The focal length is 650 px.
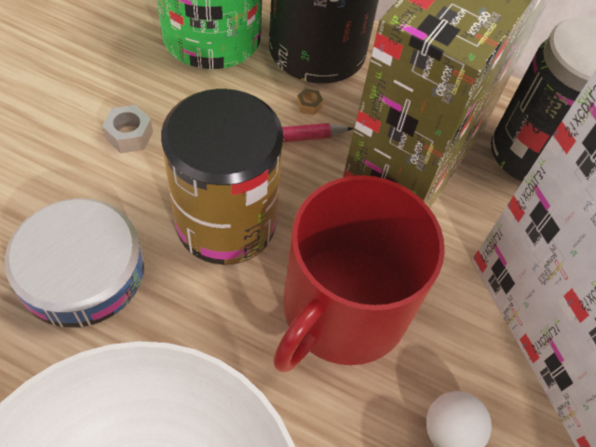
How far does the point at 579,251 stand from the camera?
1.190 ft

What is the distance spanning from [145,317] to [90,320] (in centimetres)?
3.6

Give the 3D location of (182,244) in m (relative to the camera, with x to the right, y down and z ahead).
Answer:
(-0.083, 0.015, 0.471)

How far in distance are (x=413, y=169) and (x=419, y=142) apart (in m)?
0.026

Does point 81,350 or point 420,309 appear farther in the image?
point 420,309

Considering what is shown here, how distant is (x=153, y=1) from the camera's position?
0.604 meters

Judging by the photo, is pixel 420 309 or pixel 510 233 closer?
pixel 510 233

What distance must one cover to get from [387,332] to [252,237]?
11.4cm

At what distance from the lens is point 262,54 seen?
1.902 feet

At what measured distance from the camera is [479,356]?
44.8cm

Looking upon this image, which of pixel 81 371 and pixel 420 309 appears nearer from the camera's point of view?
pixel 81 371

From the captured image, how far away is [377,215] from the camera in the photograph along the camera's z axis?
435 millimetres

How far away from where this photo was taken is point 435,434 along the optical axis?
15.44 inches

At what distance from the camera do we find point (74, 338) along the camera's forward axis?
0.434 metres

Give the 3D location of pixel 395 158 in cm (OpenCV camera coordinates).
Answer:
(6.2, -4.1, 41.2)

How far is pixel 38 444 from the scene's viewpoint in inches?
14.78

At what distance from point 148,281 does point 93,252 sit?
0.047m

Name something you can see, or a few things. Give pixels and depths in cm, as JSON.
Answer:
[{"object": "box", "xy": [435, 87], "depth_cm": 34.9}, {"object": "nut", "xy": [127, 119], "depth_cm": 52.1}, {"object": "can", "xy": [223, 173], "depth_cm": 37.7}, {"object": "mug", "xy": [359, 264], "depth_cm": 47.3}]
